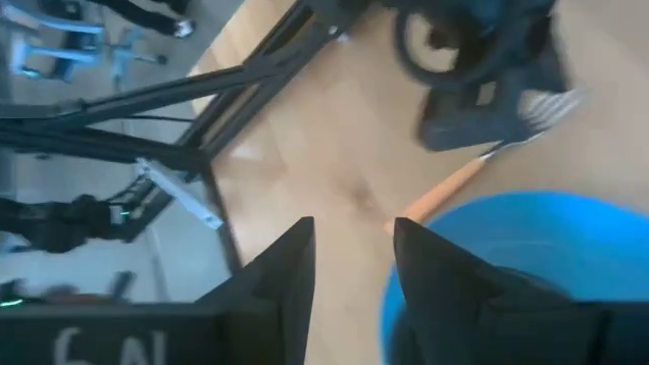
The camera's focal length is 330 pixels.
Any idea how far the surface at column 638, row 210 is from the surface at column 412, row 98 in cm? Roughly 20.6 cm in a straight line.
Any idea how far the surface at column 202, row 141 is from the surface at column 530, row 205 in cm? Roughly 46.1 cm in a straight line.
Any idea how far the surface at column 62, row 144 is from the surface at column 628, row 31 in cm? Roughly 57.5 cm in a straight line.
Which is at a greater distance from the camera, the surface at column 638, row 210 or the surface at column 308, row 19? the surface at column 308, row 19
